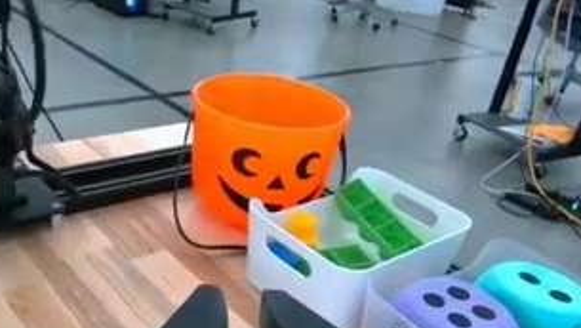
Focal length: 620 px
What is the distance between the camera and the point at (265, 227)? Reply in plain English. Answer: Maybe 1.9 feet.
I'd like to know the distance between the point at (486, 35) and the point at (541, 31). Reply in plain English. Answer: The distance is about 7.3 feet.
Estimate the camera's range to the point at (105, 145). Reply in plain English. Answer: Roughly 2.7 feet.
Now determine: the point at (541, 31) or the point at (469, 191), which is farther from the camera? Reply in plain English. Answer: I'd go with the point at (541, 31).
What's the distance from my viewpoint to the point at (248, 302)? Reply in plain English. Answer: It's roughly 1.9 feet from the lens.
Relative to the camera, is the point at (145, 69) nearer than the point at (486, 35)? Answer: yes
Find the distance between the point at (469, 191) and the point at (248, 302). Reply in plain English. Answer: I'd say 8.8 feet.
